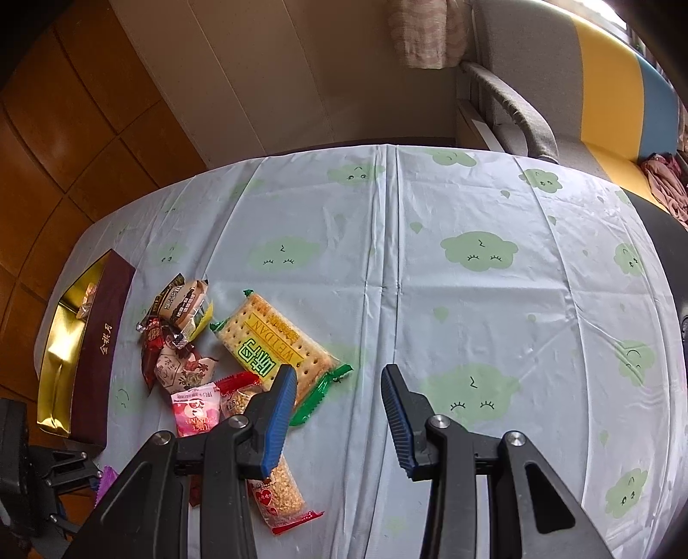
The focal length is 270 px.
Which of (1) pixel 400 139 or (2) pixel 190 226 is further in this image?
(1) pixel 400 139

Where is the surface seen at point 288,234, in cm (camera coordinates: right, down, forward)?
(-5.0, -6.5, 25.4)

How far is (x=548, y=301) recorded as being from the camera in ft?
0.538

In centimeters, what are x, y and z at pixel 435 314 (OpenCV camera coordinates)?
(7.1, 1.0, 18.4)

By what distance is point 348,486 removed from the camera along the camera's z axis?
138mm

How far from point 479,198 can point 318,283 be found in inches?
7.19

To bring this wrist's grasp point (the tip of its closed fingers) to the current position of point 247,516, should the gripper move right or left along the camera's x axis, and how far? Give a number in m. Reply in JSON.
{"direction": "left", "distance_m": 0.021}

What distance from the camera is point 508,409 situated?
0.455 feet

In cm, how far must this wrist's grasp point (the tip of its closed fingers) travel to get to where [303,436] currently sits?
6.9

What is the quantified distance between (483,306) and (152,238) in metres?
0.442

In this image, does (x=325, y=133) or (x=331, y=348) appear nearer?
(x=331, y=348)

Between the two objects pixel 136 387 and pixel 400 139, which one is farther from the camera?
pixel 400 139

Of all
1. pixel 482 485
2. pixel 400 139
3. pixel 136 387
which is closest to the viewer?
pixel 482 485

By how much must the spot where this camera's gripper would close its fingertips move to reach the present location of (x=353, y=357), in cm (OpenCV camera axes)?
(0.9, 0.4, 5.4)

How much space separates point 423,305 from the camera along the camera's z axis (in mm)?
190

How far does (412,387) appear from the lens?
16.3cm

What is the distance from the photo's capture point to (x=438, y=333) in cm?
17.7

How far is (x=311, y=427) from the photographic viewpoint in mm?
164

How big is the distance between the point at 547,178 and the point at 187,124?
1610 mm

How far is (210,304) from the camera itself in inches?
8.17

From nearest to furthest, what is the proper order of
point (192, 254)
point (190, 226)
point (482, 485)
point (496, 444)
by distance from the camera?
point (496, 444)
point (482, 485)
point (192, 254)
point (190, 226)

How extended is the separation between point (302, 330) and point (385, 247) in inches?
3.89

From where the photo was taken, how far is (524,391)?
0.141 meters

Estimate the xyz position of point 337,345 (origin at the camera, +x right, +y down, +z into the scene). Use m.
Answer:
(-0.001, 0.033, 0.189)

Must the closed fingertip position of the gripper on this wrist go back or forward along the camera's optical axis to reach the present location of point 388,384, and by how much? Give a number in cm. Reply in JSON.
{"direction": "back", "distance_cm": 3.2}

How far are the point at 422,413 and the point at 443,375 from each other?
0.095 m

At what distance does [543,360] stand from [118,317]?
18.05 inches
